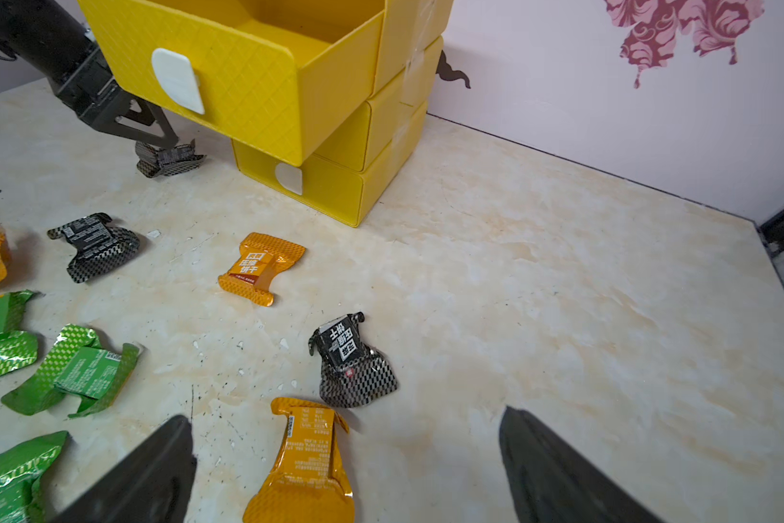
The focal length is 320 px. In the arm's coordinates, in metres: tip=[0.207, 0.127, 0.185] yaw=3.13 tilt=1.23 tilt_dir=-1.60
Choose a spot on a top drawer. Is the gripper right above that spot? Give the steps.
Top drawer: pixel (250, 13)
Going straight down, the gripper lands at: (335, 510)
Error right in the picture ≈ -0.112 m
Error up in the picture ≈ 0.376 m
Picture right, in the arm's axes = (cos(yaw), sin(yaw)) = (cos(3.13), sin(3.13)) = (-1.000, 0.012)
Picture up, in the arm's axes = (-sin(yaw), cos(yaw)) = (-0.012, -1.000)
Move = error right × picture right + error up × picture up = -0.112 × (-1.000, 0.012) + 0.376 × (-0.012, -1.000) = (0.107, -0.377) m
Target = tip + move = (0.207, 0.127) + (0.107, -0.377) = (0.314, -0.250) m
Length of the move = √(0.107² + (-0.377)²) = 0.392 m
Lined up (within 0.02 m)? 0.392 ≥ 0.02, so no
